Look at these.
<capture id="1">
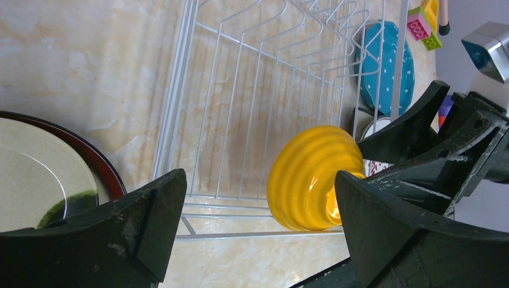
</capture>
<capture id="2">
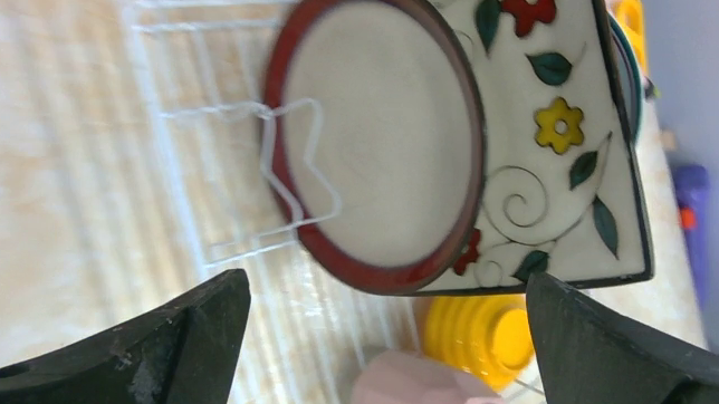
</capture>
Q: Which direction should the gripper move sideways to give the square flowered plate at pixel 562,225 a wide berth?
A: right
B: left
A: B: left
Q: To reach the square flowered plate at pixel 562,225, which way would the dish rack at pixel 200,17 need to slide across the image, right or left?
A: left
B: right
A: B: right
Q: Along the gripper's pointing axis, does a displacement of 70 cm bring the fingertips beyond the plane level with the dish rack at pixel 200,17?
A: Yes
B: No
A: A: Yes
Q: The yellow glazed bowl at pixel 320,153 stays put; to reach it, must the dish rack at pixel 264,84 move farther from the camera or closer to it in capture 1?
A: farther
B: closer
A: B: closer
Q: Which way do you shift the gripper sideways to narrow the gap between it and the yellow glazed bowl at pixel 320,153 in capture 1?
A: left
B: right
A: B: right
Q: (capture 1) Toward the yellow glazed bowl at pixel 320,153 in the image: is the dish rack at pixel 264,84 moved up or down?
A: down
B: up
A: A: down
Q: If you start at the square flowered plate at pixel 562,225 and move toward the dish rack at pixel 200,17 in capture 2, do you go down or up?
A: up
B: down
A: A: up
